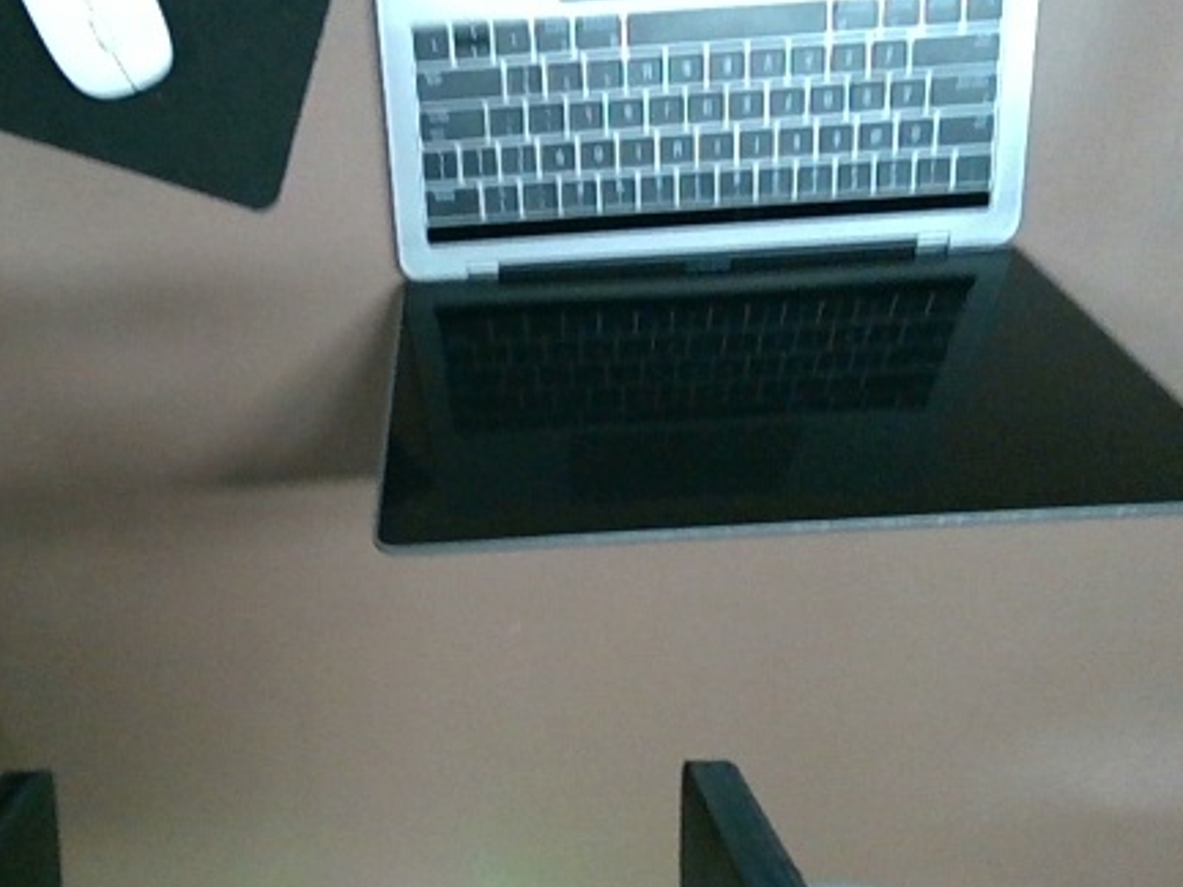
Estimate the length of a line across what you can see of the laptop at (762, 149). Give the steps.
Physical size ≈ 30.1 cm
Endpoints: (393, 176), (1027, 130)
Size in pixels = √((1027 − 393)² + (176 − 130)²) = 636 px
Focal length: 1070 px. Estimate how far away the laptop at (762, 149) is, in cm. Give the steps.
Distance from the camera = focal length × physical size ÷ size in pixels = 1070 × 30.1 ÷ 636 = 50.6 cm
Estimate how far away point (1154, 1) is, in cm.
48.4
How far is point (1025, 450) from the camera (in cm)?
37.2
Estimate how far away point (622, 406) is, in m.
0.420
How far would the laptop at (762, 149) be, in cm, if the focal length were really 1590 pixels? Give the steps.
Distance from the camera = focal length × physical size ÷ size in pixels = 1590 × 30.1 ÷ 636 = 75.2 cm
